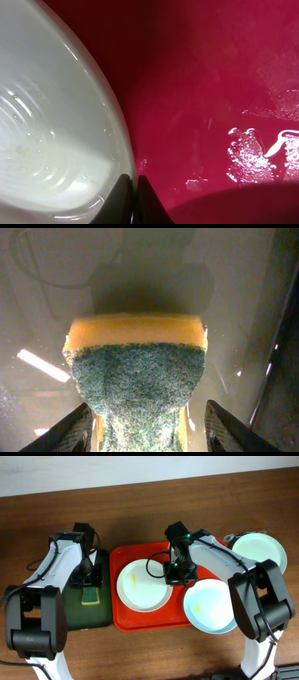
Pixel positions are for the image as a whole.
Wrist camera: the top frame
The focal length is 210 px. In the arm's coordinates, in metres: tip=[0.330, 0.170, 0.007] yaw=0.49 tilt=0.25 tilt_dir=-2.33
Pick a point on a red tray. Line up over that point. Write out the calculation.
Red tray: at (285, 142)
Spot straight below the gripper: (138, 164)
Offset right in the image ~ 0.060 m
Offset up in the image ~ 0.026 m
Image right, in the arm's axes = (cos(yaw), sin(yaw)) = (cos(0.49), sin(0.49)) = (0.882, 0.471)
Image up, in the arm's axes = (-sin(yaw), cos(yaw)) = (-0.471, 0.882)
Move = offset right * image right + offset up * image up = 0.060 * (0.882, 0.471) + 0.026 * (-0.471, 0.882) = (0.041, 0.051) m
Target = tip + move = (0.330, 0.170) + (0.041, 0.051) = (0.371, 0.221) m
Length of the move = sqrt(0.041**2 + 0.051**2) = 0.065 m
Lined up already (within 0.02 m)? 0.065 >= 0.02, so no
